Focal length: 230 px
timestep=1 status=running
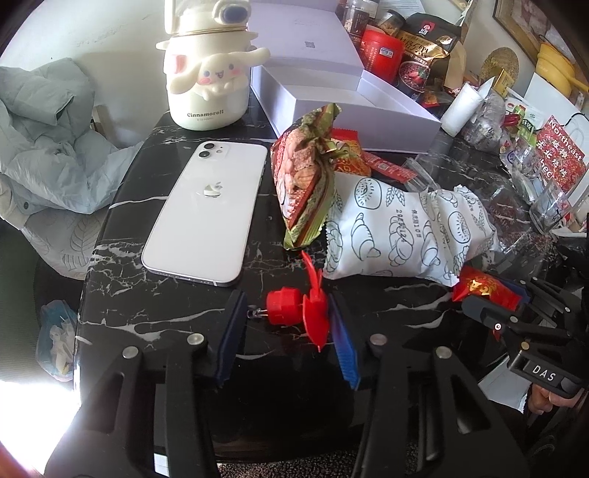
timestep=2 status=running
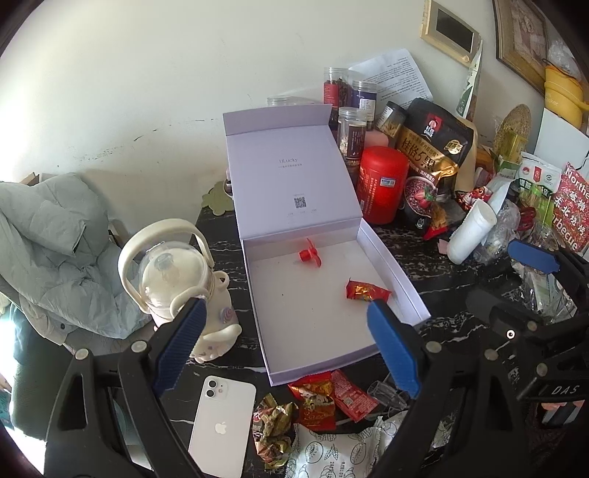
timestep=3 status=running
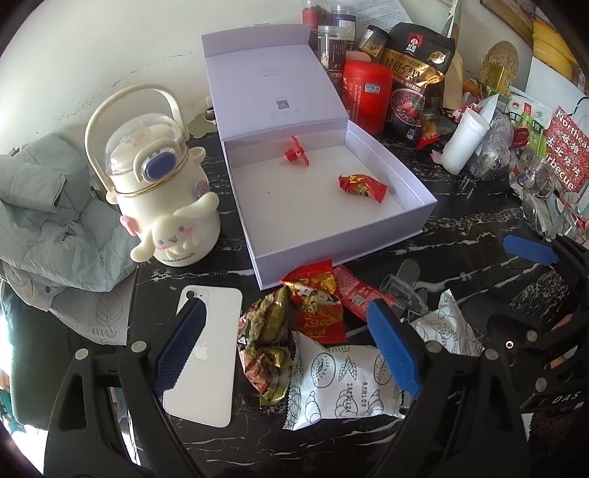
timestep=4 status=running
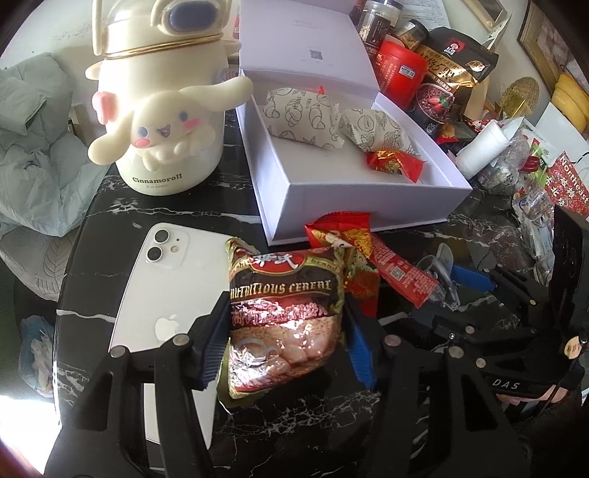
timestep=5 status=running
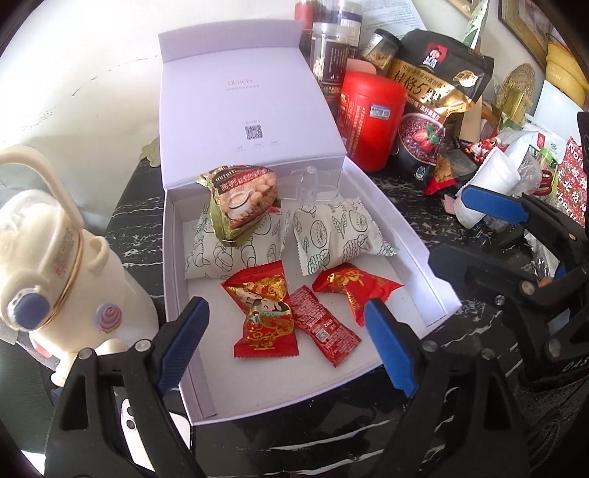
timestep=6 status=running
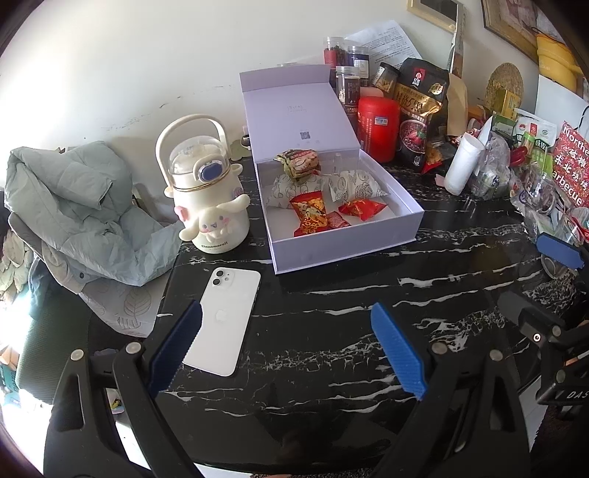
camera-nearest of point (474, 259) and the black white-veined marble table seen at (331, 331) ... The black white-veined marble table seen at (331, 331).
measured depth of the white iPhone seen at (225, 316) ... 25.6 cm.
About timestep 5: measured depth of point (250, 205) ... 18.0 cm.
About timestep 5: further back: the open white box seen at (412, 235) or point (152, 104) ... Point (152, 104).
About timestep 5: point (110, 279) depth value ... 10.8 cm.
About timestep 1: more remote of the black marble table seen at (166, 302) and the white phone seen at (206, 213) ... The white phone.
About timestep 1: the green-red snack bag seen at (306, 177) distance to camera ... 12.6 cm.
